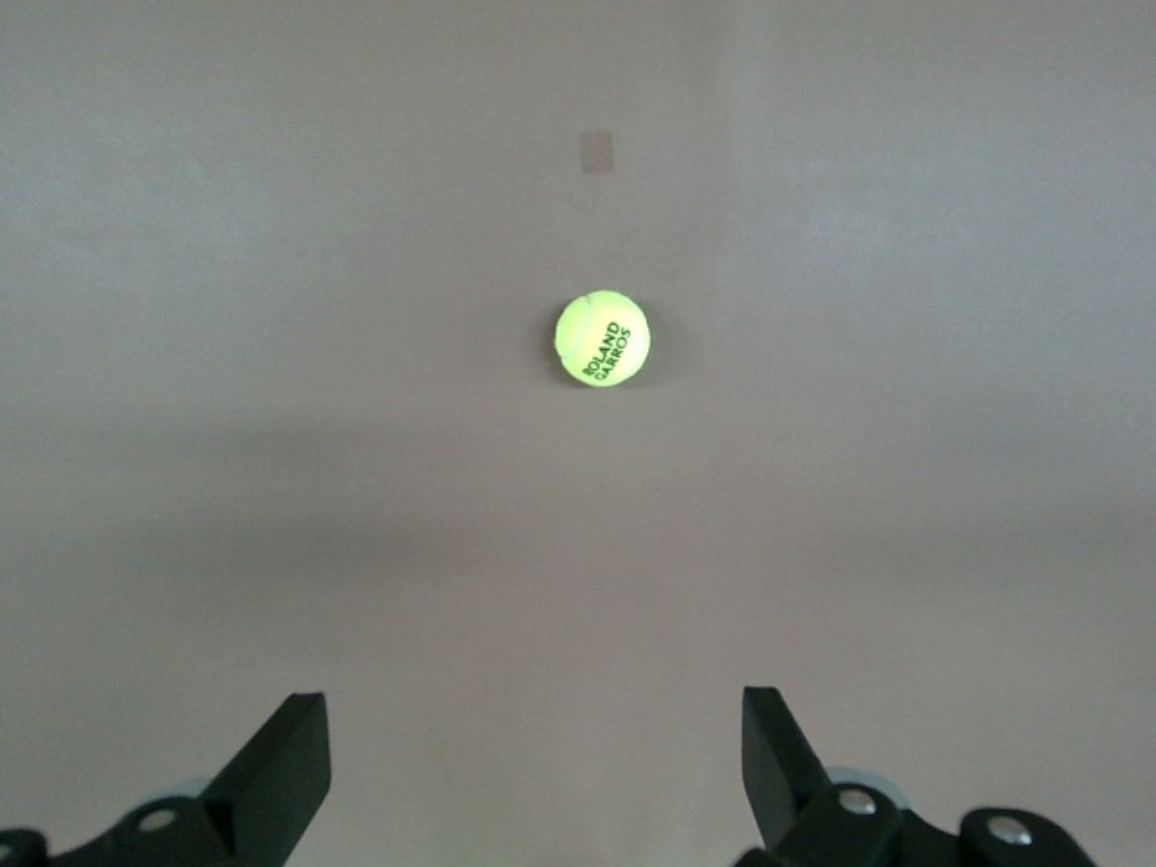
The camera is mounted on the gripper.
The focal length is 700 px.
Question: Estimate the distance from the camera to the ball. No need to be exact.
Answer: roughly 48 cm

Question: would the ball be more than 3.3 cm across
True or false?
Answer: true

